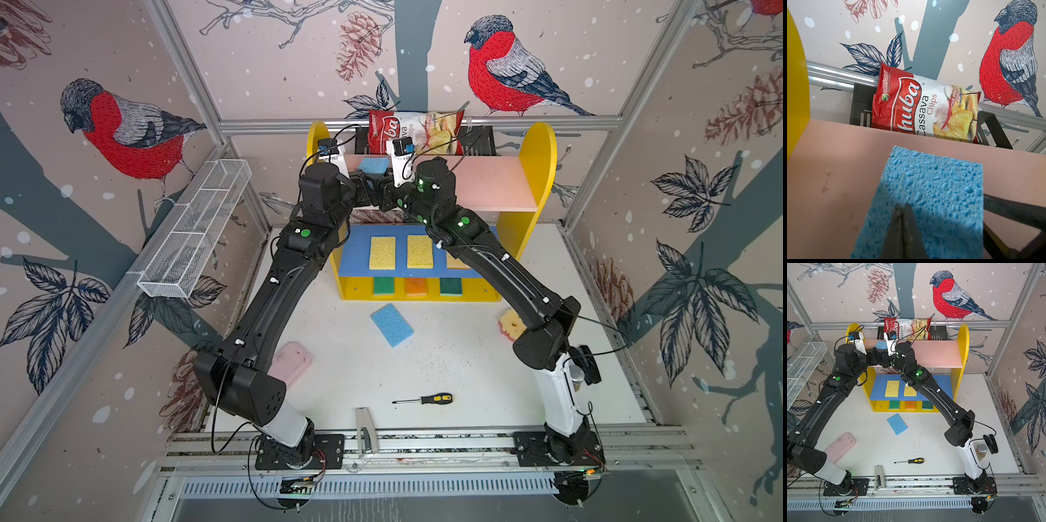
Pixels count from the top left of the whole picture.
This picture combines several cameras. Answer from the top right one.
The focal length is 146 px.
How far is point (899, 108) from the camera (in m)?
0.295
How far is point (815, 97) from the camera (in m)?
0.361
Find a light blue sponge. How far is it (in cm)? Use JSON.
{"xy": [933, 188], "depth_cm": 10.5}
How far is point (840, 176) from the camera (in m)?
0.137
